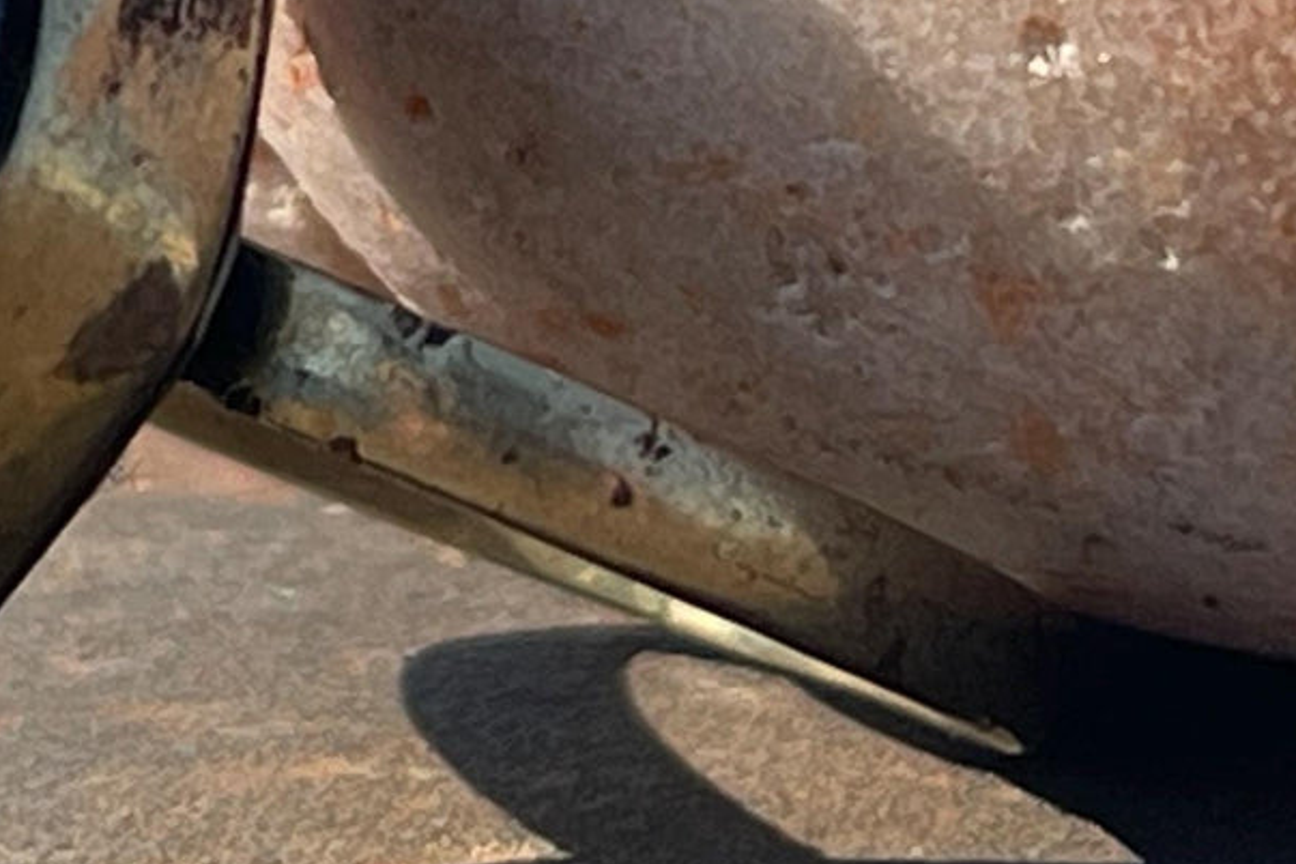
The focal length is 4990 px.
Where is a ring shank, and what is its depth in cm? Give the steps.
Pixel: (602, 501)
Edge pixels: (198, 340), (1056, 686)
Apparent span = sqrt((1056 - 198)^2 + (686 - 340)^2) = 925 px
Actual span: about 1.7 cm
Distance from the camera = focal length * actual span / apparent span = 4990 * 1.7 / 925 = 9.2 cm
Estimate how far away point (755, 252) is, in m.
0.097
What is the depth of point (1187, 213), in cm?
9.1
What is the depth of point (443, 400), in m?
0.091
